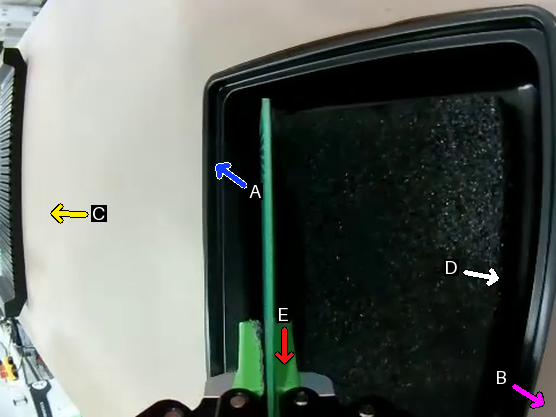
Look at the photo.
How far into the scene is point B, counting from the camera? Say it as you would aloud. four inches
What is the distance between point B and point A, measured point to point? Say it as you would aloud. six inches
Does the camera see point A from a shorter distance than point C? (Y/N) Y
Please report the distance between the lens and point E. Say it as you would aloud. five inches
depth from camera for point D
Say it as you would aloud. four inches
